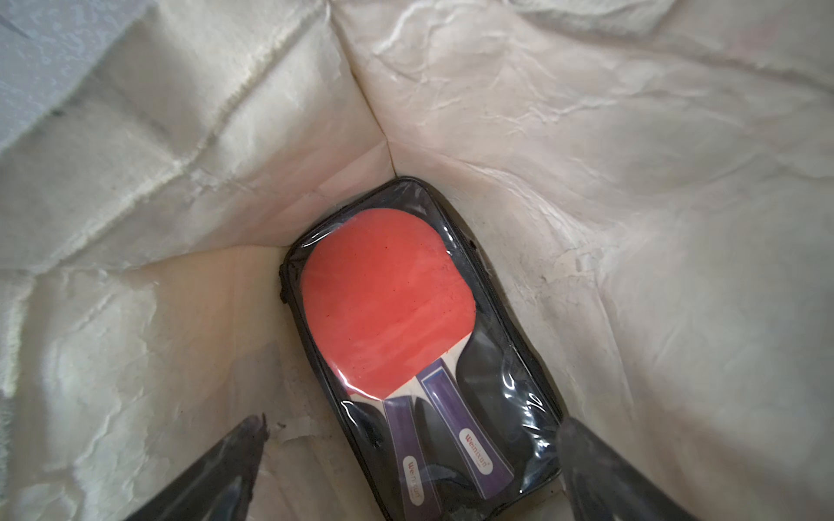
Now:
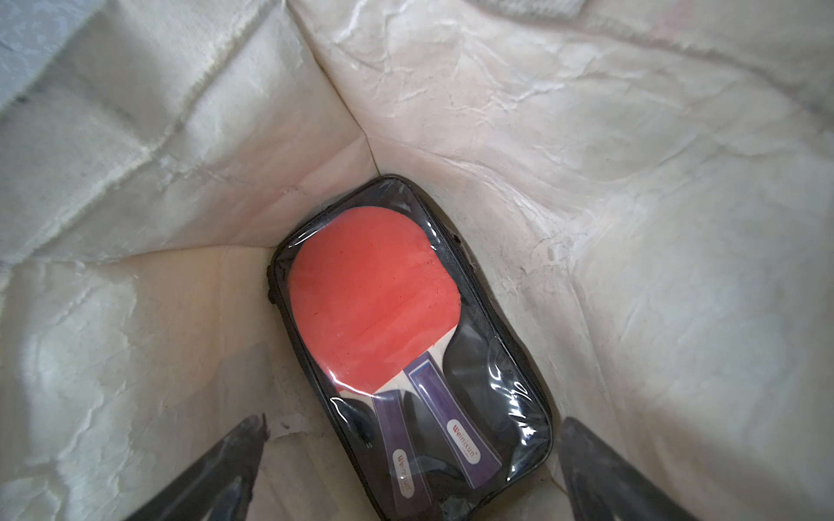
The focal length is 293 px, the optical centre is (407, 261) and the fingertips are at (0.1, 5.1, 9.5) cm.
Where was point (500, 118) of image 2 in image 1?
[536, 129]
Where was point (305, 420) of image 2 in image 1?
[314, 423]
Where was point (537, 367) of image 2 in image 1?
[552, 378]
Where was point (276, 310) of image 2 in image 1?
[287, 310]
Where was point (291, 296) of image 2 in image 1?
[303, 297]
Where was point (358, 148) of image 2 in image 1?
[379, 152]
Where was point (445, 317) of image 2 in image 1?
[460, 323]
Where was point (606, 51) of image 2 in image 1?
[670, 69]
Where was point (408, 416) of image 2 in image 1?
[419, 422]
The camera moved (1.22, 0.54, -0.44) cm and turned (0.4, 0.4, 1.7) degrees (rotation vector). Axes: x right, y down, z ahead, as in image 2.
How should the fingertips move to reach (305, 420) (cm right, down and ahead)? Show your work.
Same point in image 1: (314, 423)
Lens distortion: small
Corrected for the turn = (314, 423) rotated by (-0.4, -0.4, -1.7) degrees = (316, 429)
Parallax in x = 316 − 305 = 11 px
Pixels from centre = 316 − 407 = -91 px
Depth = (focal length × move right − pixels from centre × move ahead) / parallax = (293 × 1.22 − (-91) × (-0.44)) / 11 = (357.46 − 40.04) / 11 = 317.42 / 11 = 28.9 cm
Right of the camera ≈ -10.0 cm
Down from the camera ≈ 14.7 cm
From the fingertips = (right, down, depth) − fingertips = (-10.0, 14.7, 28.9) − (0.1, 5.1, 9.5) = (-10.1, 9.6, 19.4) cm
Between the fingers? no
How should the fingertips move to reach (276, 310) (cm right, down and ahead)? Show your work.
Same point in image 1: (287, 310)
Lens distortion: small
Corrected for the turn = (287, 310) rotated by (-0.4, -0.4, -1.7) degrees = (286, 316)
Parallax in x = 286 − 276 = 10 px
Pixels from centre = 286 − 407 = -121 px
Depth = (focal length × move right − pixels from centre × move ahead) / parallax = (293 × 1.22 − (-121) × (-0.44)) / 10 = (357.46 − 53.24) / 10 = 304.22 / 10 = 30.4 cm
Right of the camera ≈ -13.7 cm
Down from the camera ≈ 4.7 cm
From the fingertips = (right, down, depth) − fingertips = (-13.7, 4.7, 30.4) − (0.1, 5.1, 9.5) = (-13.8, -0.4, 20.9) cm
Between the fingers? no
